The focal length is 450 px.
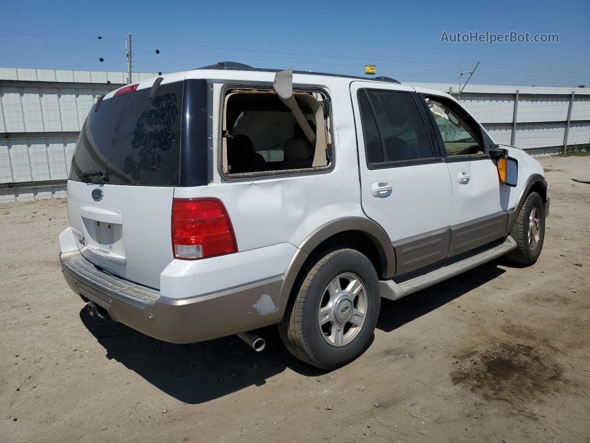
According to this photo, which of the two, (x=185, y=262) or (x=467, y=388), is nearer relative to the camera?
(x=185, y=262)

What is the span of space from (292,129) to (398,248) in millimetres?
1801

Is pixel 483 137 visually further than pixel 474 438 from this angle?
Yes

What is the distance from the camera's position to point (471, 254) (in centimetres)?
436

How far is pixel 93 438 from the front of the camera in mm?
2549

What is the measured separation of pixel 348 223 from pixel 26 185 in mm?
9064

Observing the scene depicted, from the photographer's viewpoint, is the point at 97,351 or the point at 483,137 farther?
the point at 483,137

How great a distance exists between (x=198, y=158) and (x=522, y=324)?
3.10 m

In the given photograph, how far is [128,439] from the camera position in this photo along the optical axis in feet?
8.32

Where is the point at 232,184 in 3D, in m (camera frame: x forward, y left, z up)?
(2.54, 0.35, 0.21)

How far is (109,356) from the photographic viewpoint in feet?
11.3

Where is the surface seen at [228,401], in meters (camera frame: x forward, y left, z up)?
(2.88, 0.42, -1.14)

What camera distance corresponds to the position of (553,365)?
3.20 meters

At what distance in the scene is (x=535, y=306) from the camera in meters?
4.24

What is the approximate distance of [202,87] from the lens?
2525 mm

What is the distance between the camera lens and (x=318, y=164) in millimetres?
3113

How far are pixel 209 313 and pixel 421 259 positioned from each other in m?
1.94

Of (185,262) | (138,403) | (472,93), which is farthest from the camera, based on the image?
(472,93)

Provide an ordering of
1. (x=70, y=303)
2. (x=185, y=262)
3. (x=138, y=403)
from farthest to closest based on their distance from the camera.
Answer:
(x=70, y=303)
(x=138, y=403)
(x=185, y=262)

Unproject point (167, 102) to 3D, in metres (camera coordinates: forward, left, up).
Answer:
(2.61, 0.73, 0.68)

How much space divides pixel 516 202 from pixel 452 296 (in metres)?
1.23

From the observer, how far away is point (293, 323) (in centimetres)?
287

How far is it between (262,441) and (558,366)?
7.10 ft
